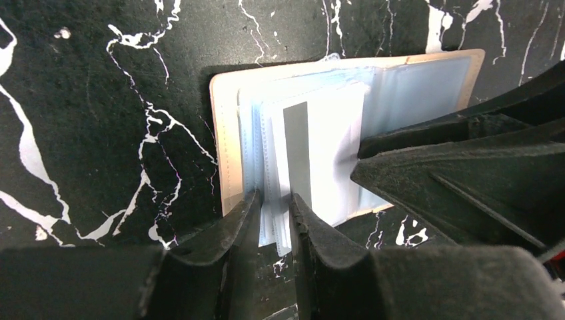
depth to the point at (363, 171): 14.2 cm
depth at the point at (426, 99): 16.9 cm
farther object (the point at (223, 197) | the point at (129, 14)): The point at (223, 197)
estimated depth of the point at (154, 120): 11.8 cm
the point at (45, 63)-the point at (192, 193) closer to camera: The point at (45, 63)
